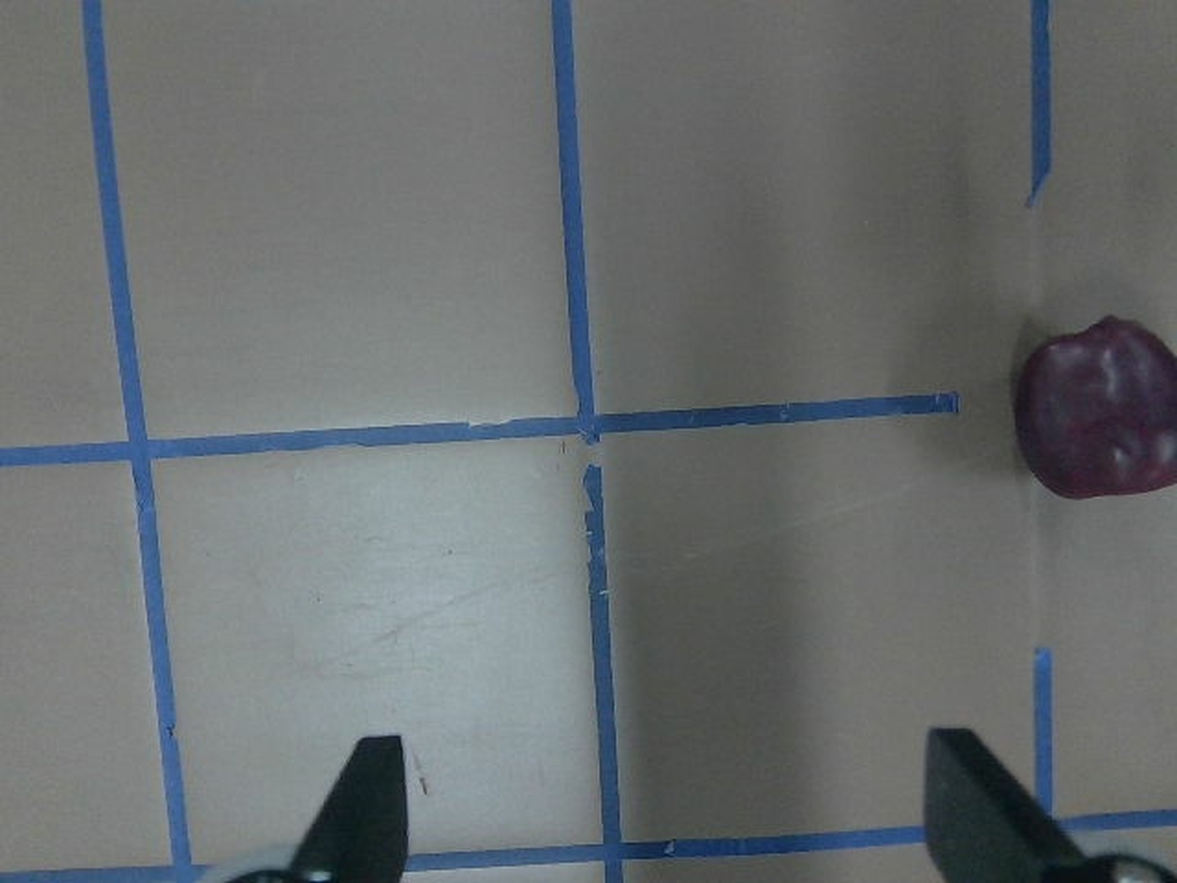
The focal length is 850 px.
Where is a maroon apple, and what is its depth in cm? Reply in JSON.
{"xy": [1097, 387], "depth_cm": 40.1}
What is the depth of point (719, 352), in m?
0.450
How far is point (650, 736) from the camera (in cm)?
47.0
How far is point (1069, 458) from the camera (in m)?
0.408
